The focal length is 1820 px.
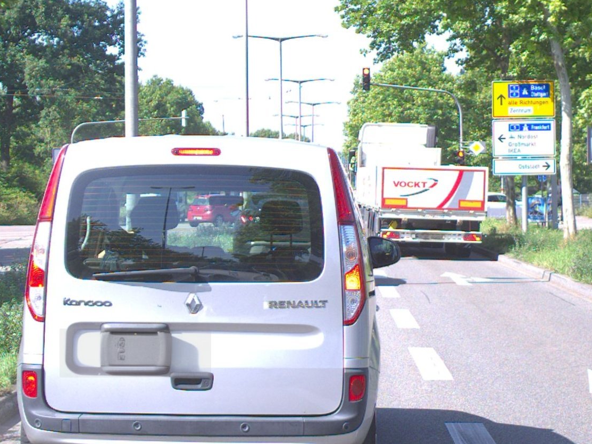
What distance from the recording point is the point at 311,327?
8.07 m

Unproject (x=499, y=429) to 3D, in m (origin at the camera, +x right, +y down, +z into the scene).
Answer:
(1.32, 1.34, 11.80)

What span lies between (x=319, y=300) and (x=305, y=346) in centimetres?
21

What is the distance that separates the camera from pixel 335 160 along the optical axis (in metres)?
8.19

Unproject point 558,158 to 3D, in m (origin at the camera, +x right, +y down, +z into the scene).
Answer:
(8.20, -1.96, 56.83)

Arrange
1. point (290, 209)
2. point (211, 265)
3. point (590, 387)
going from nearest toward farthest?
point (211, 265)
point (290, 209)
point (590, 387)

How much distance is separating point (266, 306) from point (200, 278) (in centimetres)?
32

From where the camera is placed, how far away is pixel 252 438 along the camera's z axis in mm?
7984

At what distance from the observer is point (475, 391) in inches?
550

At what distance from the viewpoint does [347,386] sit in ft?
26.4

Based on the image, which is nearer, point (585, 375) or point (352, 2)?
point (585, 375)

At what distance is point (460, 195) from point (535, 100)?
15176 mm

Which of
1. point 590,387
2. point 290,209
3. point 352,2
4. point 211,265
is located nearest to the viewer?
point 211,265

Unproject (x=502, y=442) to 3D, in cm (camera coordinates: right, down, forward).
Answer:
(126, 134, 1114)

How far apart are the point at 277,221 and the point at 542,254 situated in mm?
29232

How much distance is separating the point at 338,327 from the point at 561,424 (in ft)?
14.7

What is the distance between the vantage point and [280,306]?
805 cm

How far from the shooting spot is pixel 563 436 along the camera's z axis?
1149cm

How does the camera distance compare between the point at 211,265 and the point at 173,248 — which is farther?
the point at 173,248

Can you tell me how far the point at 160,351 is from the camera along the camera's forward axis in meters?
8.18

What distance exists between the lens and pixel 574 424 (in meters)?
12.1

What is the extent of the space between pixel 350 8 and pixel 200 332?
169ft

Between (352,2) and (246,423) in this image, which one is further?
(352,2)
